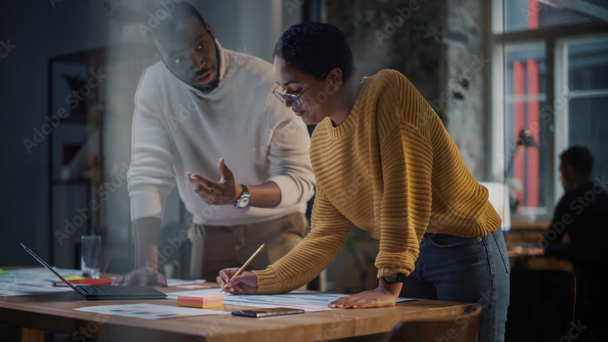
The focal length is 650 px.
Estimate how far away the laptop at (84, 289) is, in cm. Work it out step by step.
Opposite edges: (21, 246), (167, 295)
Real size ≈ 37.7 cm
Size in the image = √((167 - 21)² + (295 - 246)²) = 154 px
Distance from the camera = focal length × real size / size in the image = 650 × 37.7 / 154 = 159.1 cm
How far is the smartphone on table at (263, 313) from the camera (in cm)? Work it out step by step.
Opposite edges: (232, 314), (302, 309)
Real size ≈ 14.0 cm
Size in the image = √((302 - 232)² + (314 - 309)²) = 70 px
Distance from the camera = focal length × real size / size in the image = 650 × 14.0 / 70 = 130.0 cm
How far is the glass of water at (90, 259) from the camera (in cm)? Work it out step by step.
Opposite edges: (91, 235), (90, 278)
Real size ≈ 14.4 cm
Size in the image = √((91 - 90)² + (278 - 235)²) = 43 px
Distance from the camera = focal length × real size / size in the image = 650 × 14.4 / 43 = 217.7 cm
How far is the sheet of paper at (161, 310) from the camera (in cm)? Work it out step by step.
Opposite edges: (74, 309), (228, 312)
Real size ≈ 31.1 cm
Size in the image = √((228 - 74)² + (312 - 309)²) = 154 px
Distance from the camera = focal length × real size / size in the image = 650 × 31.1 / 154 = 131.3 cm
